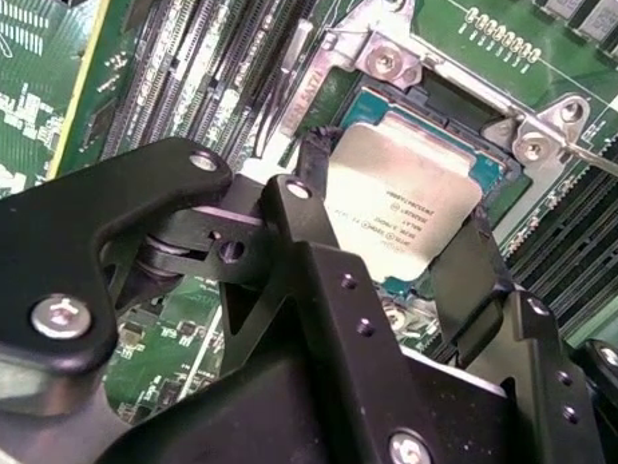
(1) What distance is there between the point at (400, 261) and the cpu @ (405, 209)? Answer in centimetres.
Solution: Roughly 1.8 cm.
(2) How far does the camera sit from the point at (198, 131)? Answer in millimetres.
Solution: Roughly 144 mm.
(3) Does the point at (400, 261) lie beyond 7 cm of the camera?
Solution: Yes.
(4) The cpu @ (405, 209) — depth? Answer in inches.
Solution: Roughly 5.7 in.
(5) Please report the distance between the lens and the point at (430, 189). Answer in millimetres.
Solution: Roughly 139 mm.
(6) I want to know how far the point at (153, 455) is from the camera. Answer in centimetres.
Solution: Roughly 5.7 cm.
